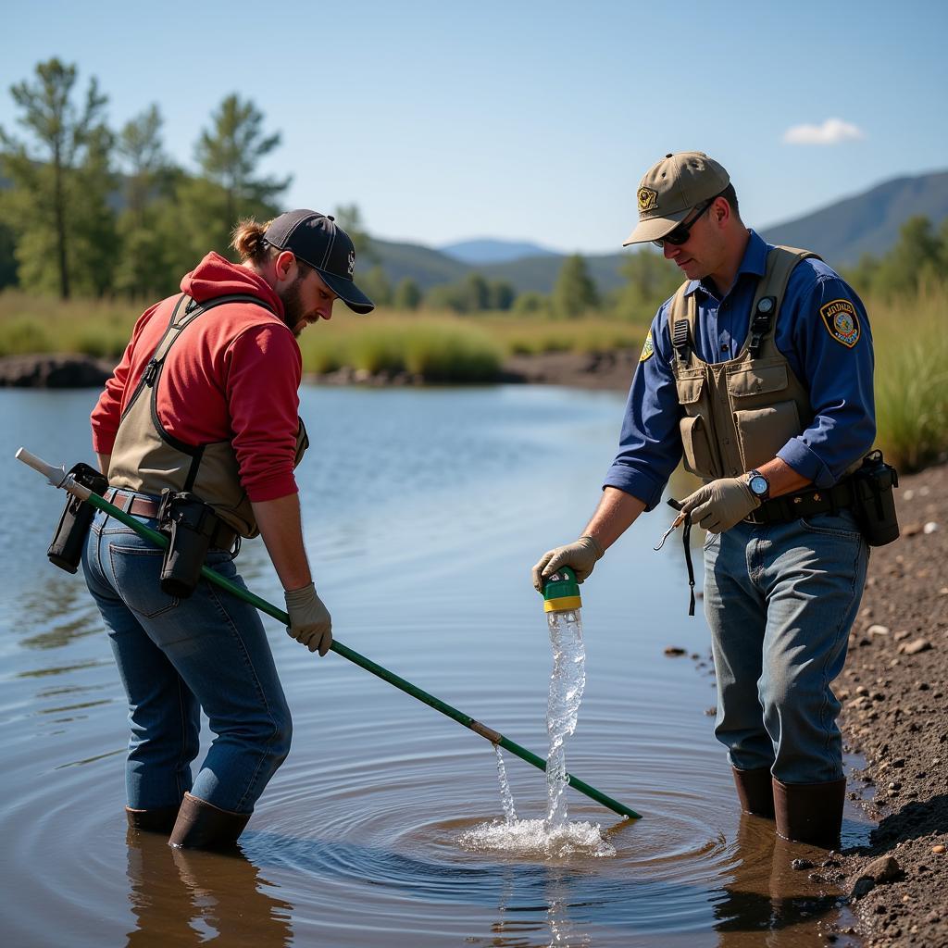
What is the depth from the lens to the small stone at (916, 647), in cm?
566.0
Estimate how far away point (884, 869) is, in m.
3.50
